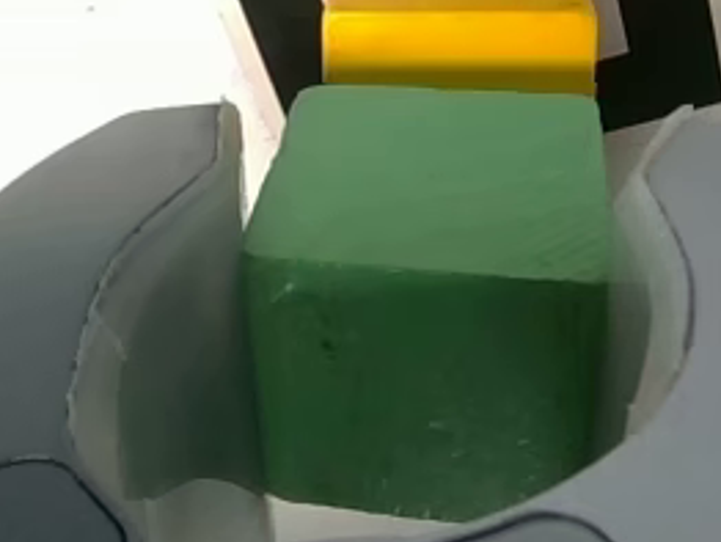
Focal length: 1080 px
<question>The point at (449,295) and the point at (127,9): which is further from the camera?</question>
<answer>The point at (127,9).</answer>
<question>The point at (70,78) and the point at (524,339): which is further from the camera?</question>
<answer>The point at (70,78).</answer>
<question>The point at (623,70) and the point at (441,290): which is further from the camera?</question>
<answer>The point at (623,70).</answer>
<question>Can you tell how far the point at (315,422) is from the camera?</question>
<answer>12.1 centimeters.</answer>
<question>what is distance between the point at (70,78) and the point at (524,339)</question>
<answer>17.4 centimeters.</answer>
